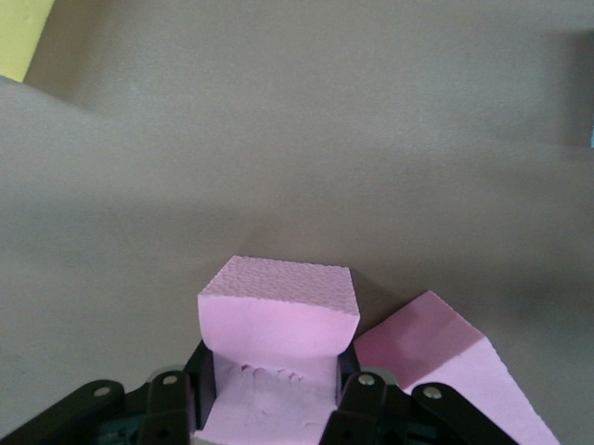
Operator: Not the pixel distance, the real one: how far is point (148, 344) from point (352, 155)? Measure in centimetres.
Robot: 14.8cm
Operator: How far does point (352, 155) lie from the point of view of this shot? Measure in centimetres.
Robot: 18.2cm
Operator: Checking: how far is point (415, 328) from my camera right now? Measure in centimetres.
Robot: 16.7cm
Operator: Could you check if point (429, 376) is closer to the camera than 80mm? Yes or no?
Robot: No
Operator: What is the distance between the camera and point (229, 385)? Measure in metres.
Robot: 0.139m
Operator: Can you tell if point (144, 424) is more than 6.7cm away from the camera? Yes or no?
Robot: Yes
